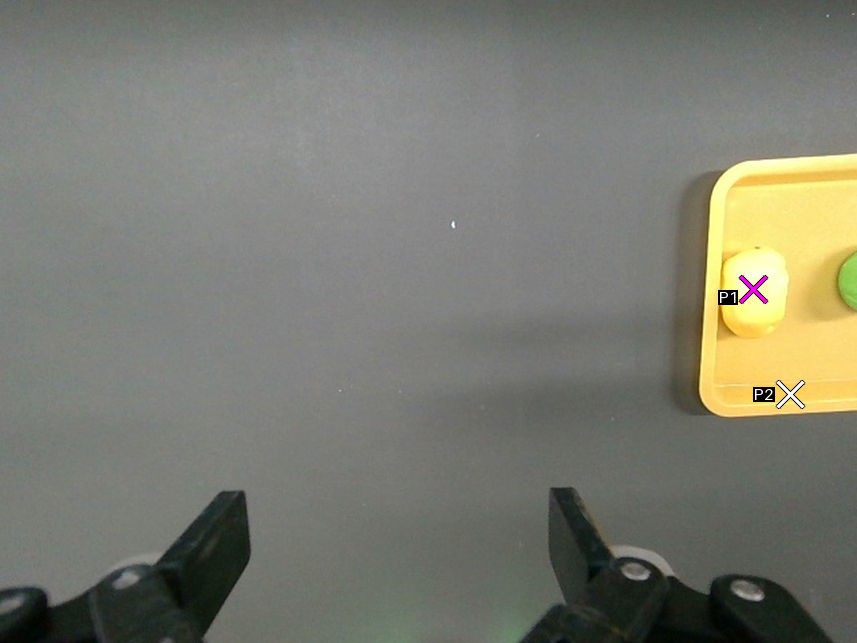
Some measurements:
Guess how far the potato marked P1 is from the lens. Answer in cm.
50.1 centimeters
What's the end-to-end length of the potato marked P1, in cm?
8.8 centimeters
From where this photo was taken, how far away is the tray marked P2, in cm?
56.2 centimeters
